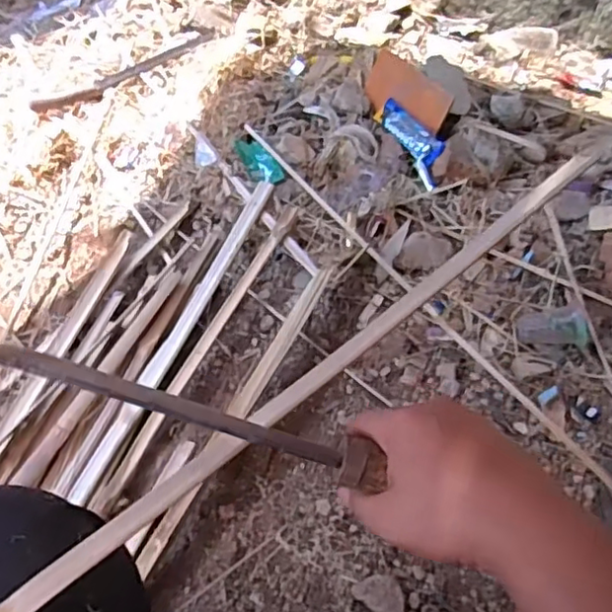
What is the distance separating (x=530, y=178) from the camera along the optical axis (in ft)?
3.55

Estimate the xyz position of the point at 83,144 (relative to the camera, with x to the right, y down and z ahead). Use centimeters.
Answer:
(-42.0, -30.4, 119.8)

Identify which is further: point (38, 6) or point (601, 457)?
point (38, 6)

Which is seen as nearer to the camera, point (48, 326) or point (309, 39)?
point (48, 326)

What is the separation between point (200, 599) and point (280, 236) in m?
0.54

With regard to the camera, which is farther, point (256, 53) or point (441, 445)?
point (256, 53)

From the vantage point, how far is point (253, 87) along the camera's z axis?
122.7 cm

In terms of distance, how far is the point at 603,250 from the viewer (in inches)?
38.76

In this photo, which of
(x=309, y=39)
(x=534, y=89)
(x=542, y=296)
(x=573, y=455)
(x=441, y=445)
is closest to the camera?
(x=441, y=445)

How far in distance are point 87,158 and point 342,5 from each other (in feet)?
2.17

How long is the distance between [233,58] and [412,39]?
1.293ft

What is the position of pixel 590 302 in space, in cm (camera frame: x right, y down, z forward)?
(43.0, -0.5, 96.0)

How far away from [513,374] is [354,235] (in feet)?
1.07

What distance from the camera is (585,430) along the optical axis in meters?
0.87

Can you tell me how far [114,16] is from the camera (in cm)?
142.6

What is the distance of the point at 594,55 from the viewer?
1.30 metres

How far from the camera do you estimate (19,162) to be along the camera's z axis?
1.17 meters

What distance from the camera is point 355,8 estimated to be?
4.598ft

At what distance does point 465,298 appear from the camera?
0.97m

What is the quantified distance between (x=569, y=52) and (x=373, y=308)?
2.500ft

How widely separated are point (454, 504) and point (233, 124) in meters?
0.97

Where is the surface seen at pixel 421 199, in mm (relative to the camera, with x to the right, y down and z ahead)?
(192, -175, 1051)

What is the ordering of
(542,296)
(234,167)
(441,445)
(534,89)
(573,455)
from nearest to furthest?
(441,445)
(573,455)
(542,296)
(234,167)
(534,89)
